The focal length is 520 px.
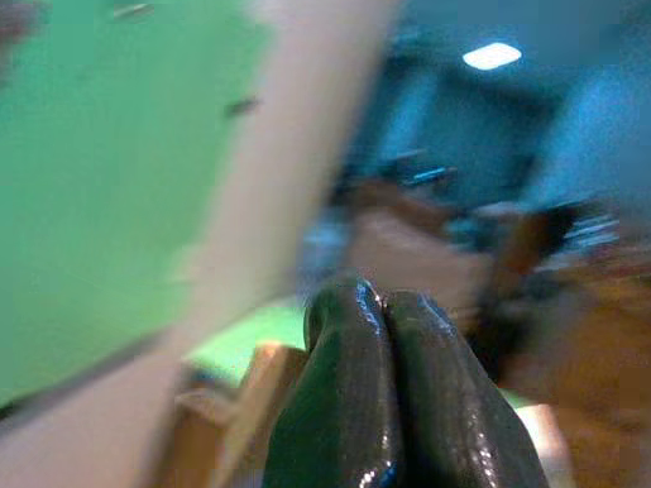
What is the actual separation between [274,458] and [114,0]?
0.318m

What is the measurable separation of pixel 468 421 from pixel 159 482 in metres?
0.894

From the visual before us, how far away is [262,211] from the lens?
0.848 meters

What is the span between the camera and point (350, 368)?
6.7 cm

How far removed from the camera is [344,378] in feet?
0.214

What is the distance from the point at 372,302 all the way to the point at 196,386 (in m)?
0.783

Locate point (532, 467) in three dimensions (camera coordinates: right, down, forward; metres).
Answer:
(0.025, 0.026, 0.059)

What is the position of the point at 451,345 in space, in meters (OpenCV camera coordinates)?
(0.018, 0.014, 0.072)

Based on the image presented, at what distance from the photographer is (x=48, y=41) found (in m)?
0.271

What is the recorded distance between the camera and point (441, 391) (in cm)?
6.4

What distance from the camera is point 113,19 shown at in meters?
0.309

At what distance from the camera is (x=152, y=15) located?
1.121 ft

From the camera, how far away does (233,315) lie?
92.7 centimetres

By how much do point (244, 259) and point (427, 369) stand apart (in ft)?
2.657

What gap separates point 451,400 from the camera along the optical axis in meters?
0.063

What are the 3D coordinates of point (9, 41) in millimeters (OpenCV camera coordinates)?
(-151, -97, 250)
